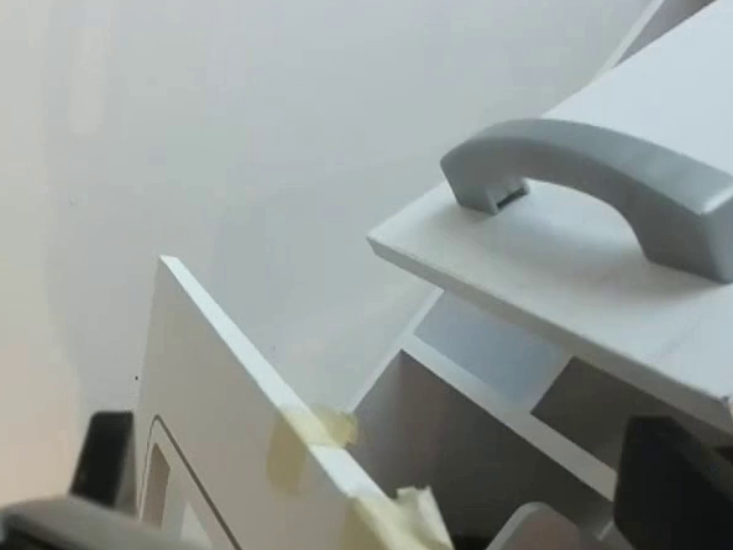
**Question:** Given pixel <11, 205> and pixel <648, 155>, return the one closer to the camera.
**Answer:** Pixel <648, 155>, I think.

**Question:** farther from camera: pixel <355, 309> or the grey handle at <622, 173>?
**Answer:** Pixel <355, 309>, it's more distant.

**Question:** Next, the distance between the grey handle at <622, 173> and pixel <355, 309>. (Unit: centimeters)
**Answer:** 30.8cm or so.

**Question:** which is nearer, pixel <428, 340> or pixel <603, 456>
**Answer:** Pixel <603, 456> is the nearer one.

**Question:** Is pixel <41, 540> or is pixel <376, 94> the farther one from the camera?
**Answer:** Pixel <376, 94> is the farther one.

